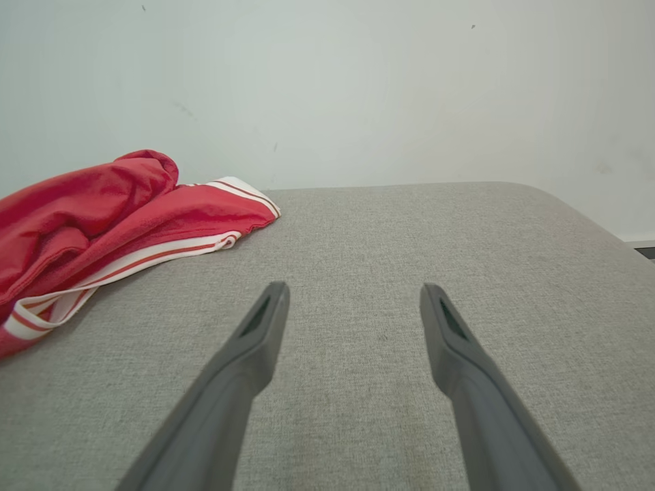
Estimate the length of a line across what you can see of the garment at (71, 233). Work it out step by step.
Physical size ≈ 8.0 cm
Endpoints: (47, 180), (96, 288)
Apparent size = sqrt((96 - 47)^2 + (288 - 180)^2) = 119 px
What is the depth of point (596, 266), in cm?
28.2
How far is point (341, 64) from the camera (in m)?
0.584
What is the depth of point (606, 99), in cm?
65.4
